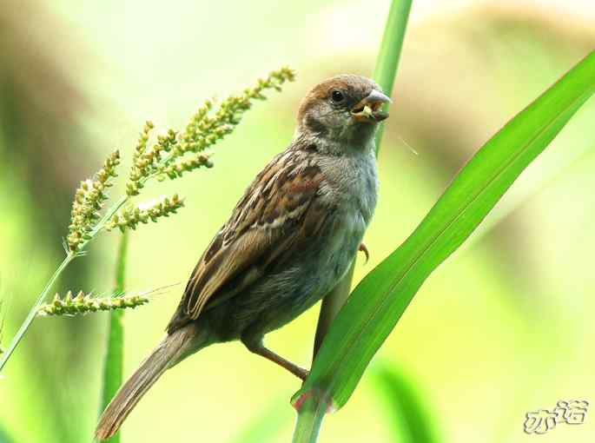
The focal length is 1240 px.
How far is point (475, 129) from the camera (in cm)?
41.7
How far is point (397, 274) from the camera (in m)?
0.295
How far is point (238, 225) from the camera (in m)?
0.373
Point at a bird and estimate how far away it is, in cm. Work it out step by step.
Position in the image: (278, 238)
Opposite edges: (103, 439), (385, 95)
Span in the image = √((385 - 103)² + (439 - 95)²) = 445 px
Actual span ≈ 13.3 cm
Distance = focal length × actual span / span in the image = 1240 × 13.3 / 445 = 37.1 cm
